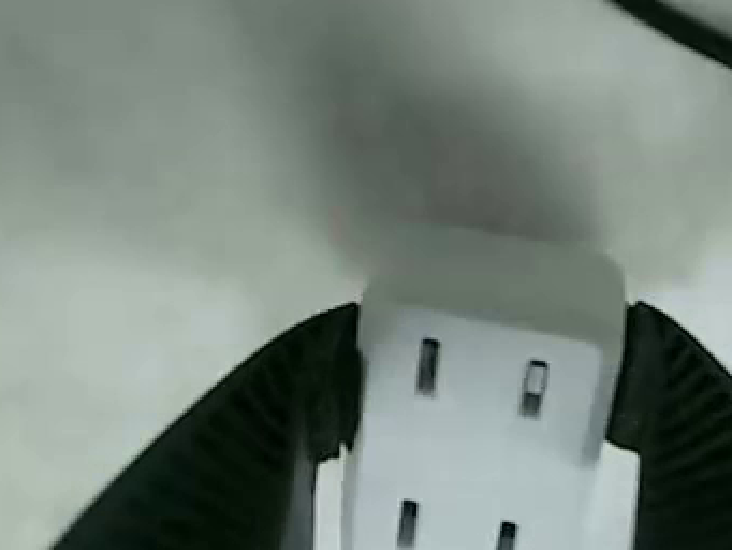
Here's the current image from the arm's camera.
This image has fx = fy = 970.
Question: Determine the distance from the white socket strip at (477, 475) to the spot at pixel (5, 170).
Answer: approx 76mm

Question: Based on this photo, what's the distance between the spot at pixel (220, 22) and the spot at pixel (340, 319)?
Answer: It's about 41mm.

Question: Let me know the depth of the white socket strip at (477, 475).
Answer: It's roughly 128mm from the lens.

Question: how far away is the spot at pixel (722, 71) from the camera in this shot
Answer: It's about 127mm away.

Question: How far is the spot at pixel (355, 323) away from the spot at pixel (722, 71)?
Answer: About 60mm apart.

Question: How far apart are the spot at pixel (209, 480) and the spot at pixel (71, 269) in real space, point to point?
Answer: Estimated: 57mm.

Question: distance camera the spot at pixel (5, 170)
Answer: About 138mm from the camera.

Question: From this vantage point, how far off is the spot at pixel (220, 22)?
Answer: Around 126mm.

